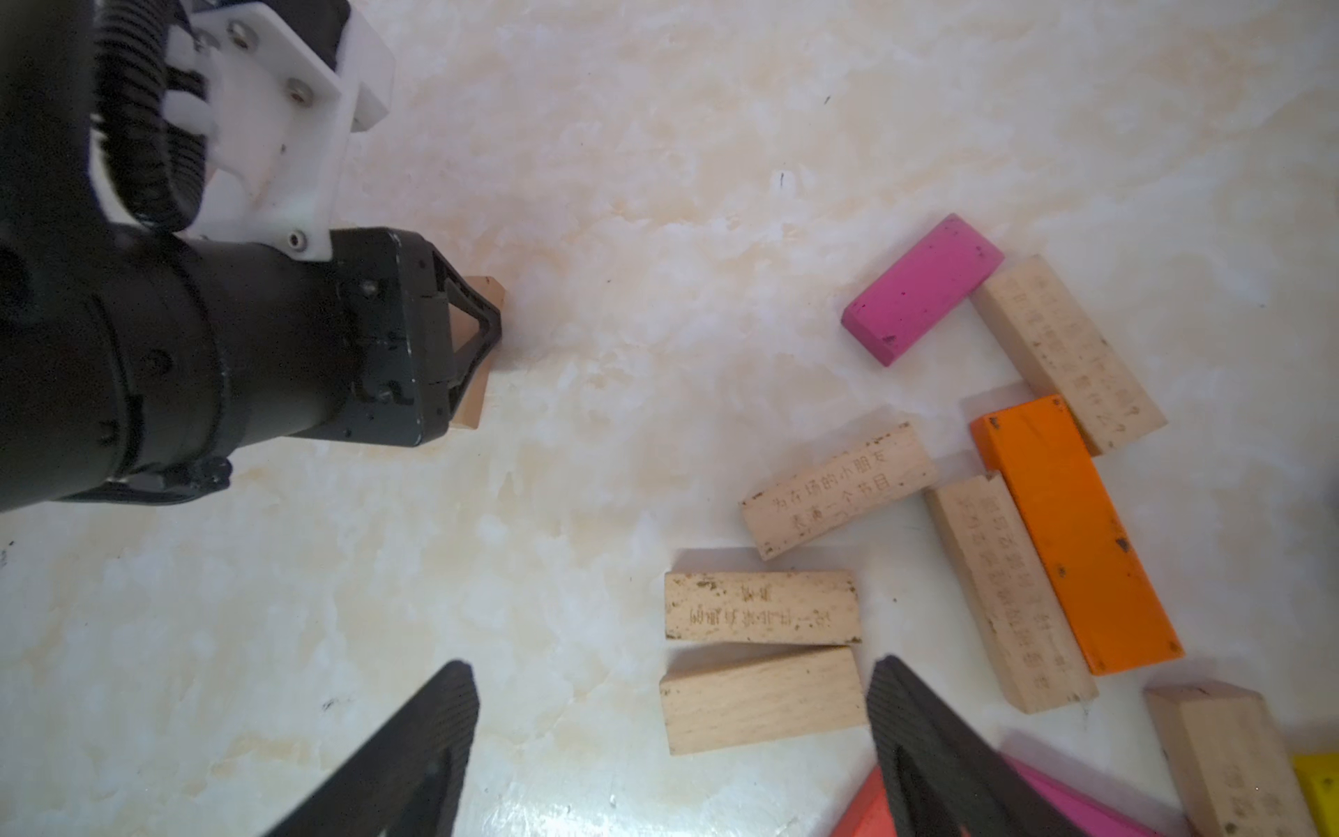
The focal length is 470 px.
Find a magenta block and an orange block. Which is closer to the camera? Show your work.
Magenta block: pixel (924, 286), depth ≈ 19.8 cm
Orange block: pixel (1072, 536), depth ≈ 16.8 cm
Compare the depths: 16.8 < 19.8
Closer: orange block
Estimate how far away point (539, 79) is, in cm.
29.0
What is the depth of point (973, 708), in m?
0.175
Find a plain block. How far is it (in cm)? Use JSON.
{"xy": [761, 700], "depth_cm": 17.8}
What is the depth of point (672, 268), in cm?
24.2
